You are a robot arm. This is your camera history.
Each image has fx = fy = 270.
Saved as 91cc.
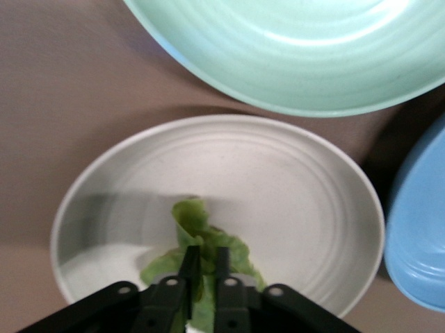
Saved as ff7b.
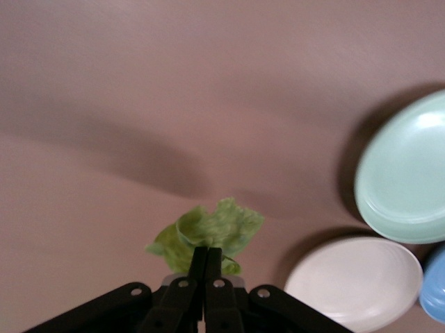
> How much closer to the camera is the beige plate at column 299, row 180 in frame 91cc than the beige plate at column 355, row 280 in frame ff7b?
24.3 cm
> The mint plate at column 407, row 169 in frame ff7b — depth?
Approx. 32.6 cm
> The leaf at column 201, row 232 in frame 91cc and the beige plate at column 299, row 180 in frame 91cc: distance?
Approx. 6.6 cm
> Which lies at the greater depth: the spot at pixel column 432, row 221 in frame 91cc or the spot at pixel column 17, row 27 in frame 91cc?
The spot at pixel column 432, row 221 in frame 91cc
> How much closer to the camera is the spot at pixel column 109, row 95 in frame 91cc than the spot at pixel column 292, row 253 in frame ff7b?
24.8 cm
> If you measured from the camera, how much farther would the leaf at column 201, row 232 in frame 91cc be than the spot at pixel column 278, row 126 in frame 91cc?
Approx. 3.2 cm
